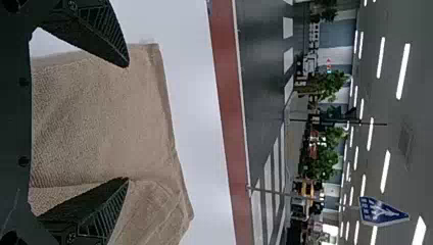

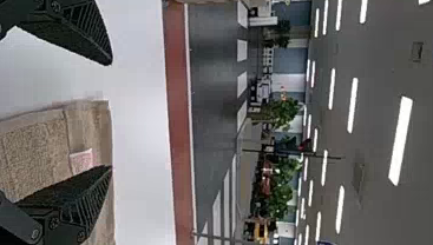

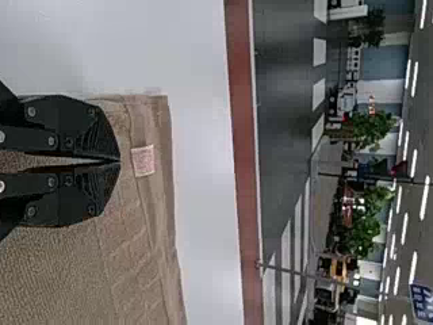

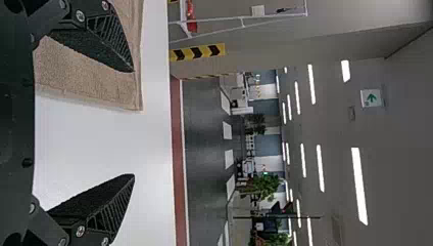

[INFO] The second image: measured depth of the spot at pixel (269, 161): 44.7 feet
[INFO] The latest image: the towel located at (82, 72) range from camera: 1.2 feet
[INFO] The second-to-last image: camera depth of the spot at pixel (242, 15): 8.4 feet
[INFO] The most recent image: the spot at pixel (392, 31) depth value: 6.7 feet
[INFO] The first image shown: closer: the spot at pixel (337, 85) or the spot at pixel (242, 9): the spot at pixel (242, 9)
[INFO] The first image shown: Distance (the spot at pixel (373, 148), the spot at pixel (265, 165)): 15.3 feet
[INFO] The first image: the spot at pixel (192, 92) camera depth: 1.4 feet
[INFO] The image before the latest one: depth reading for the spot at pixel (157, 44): 1.0 feet
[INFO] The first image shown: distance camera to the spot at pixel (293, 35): 24.7 feet
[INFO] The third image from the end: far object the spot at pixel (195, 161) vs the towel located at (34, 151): the spot at pixel (195, 161)
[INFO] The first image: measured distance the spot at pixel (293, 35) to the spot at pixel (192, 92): 26.6 feet
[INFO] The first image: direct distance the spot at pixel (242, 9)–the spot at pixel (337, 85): 22.1 feet
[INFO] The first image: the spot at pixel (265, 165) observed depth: 15.3 feet
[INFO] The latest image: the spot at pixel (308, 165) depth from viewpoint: 24.4 feet
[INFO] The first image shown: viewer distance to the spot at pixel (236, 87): 9.8 feet
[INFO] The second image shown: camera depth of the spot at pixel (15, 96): 0.7 feet
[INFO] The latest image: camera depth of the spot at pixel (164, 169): 2.1 feet
